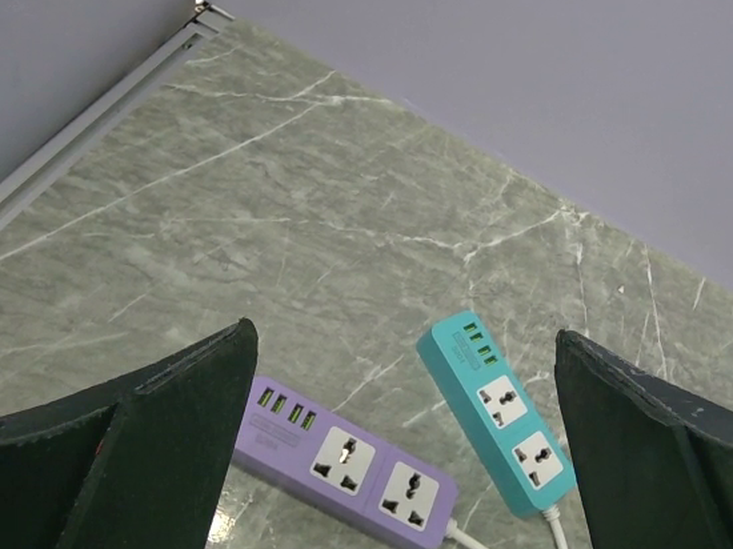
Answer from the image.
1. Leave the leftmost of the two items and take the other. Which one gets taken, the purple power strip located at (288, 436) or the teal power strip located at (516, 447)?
the teal power strip
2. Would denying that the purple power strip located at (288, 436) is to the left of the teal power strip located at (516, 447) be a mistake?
yes
